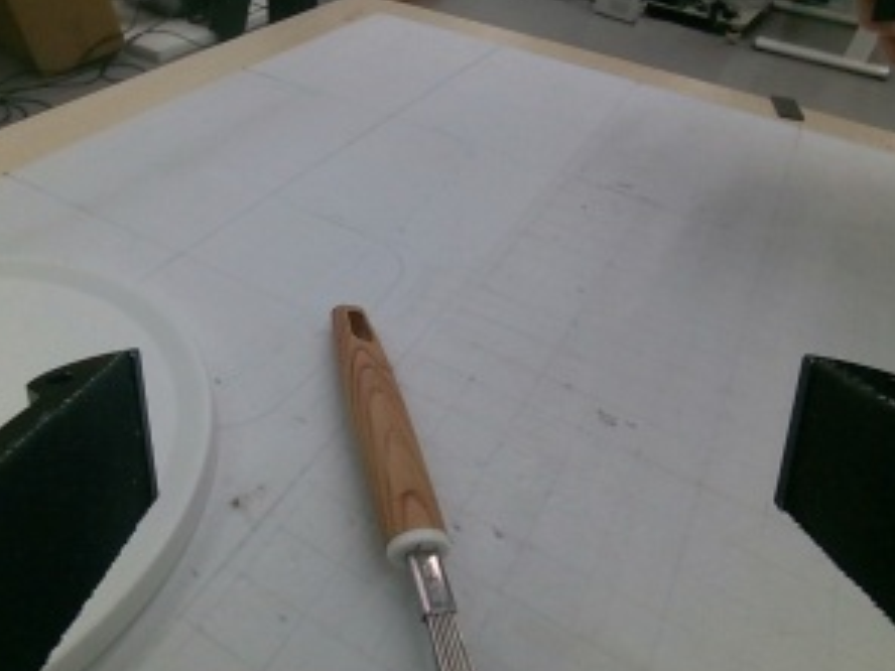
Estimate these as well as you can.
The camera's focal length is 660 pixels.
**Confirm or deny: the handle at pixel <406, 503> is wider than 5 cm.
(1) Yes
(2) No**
2

